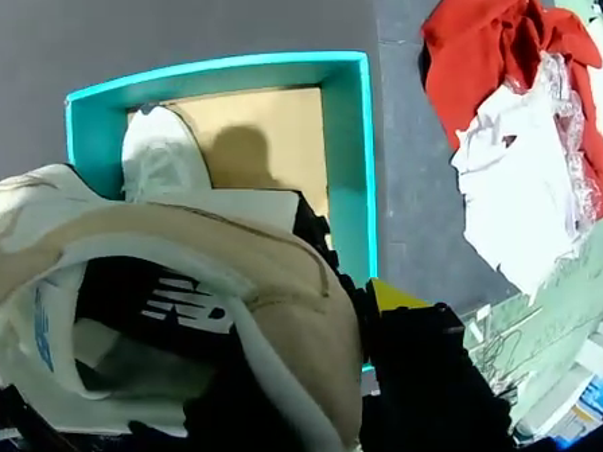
Between the surface at [516, 355] and the surface at [427, 191], how far is it?
Answer: 86.1 inches
More than 10 inches between the camera and the surface at [561, 49]?
Answer: yes
Checking: how far is the surface at [160, 73] from my camera right now?
Answer: 7.8 inches
